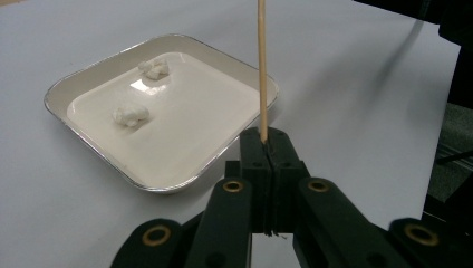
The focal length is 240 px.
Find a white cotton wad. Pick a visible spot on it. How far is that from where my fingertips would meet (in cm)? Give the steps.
Where the fingertips would meet: at (257, 150), depth: about 11.4 cm
White cotton wad: at (132, 113), depth: about 18.6 cm
Ahead = object depth - fingertip depth = 18.6 - 11.4 = 7.2 cm
Right of the fingertips: about -9.0 cm
Down from the fingertips: about -2.4 cm
Distance = sqrt(ahead^2 + right^2 + down^2) = sqrt(7.2^2 + (-9.0)^2 + (-2.4)^2) = 11.8 cm
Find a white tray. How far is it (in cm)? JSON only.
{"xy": [201, 103], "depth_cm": 22.0}
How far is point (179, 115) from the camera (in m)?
0.208
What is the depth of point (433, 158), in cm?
20.3
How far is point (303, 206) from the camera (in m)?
0.067
